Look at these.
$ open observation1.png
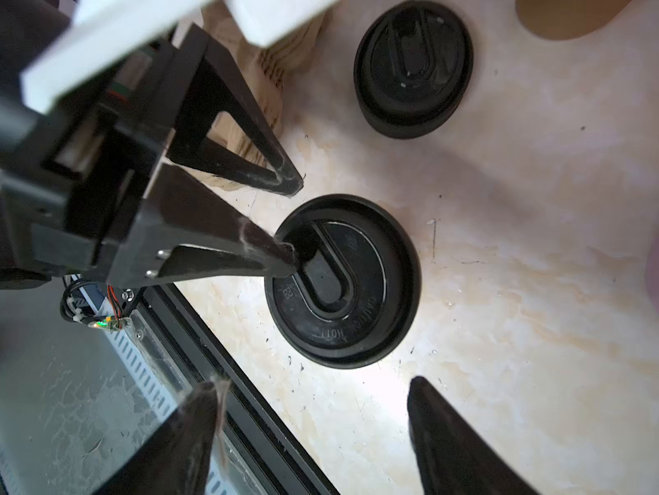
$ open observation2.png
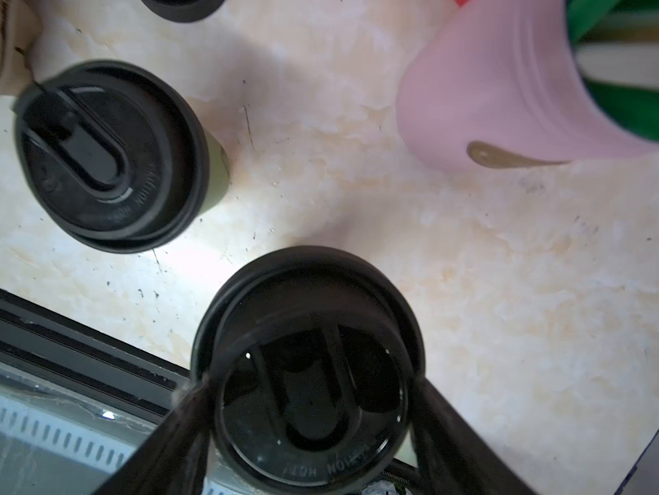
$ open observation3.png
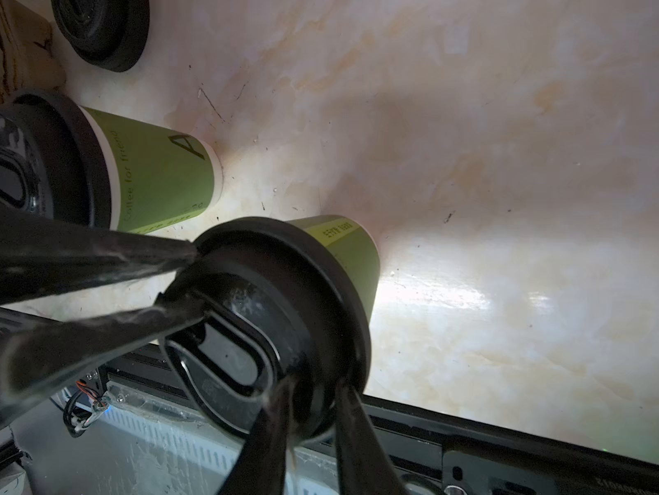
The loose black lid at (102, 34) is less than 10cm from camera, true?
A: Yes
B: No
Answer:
B
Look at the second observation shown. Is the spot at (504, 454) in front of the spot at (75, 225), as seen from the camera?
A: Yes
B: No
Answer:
B
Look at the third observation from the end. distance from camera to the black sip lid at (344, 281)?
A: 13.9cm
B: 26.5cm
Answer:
A
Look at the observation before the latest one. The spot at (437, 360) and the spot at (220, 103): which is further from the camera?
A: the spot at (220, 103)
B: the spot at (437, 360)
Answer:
B
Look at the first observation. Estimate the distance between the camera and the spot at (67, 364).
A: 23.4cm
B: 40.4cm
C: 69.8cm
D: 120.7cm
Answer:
B
